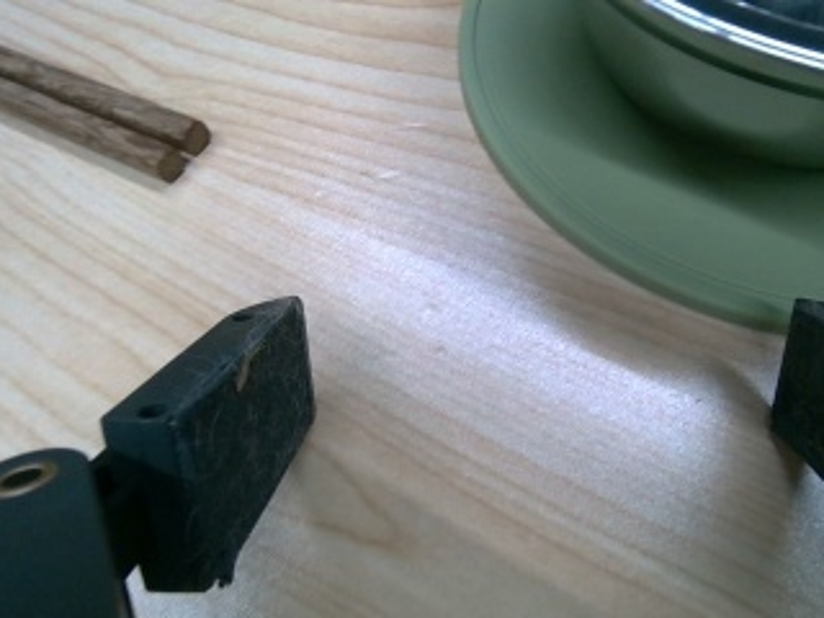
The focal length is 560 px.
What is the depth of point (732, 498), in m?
0.09
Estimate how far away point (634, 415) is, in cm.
10.0
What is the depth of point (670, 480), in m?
0.10
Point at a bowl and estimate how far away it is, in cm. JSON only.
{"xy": [804, 83], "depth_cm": 7.5}
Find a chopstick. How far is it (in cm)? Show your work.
Location: (104, 119)
Endpoints: (60, 136), (83, 78)
Size in pixels = sqrt((83 - 60)**2 + (136 - 78)**2) = 62 px
Real size ~ 1.5 cm
Distance = focal length * real size / size in pixels = 560 * 1.5 / 62 = 13.5 cm
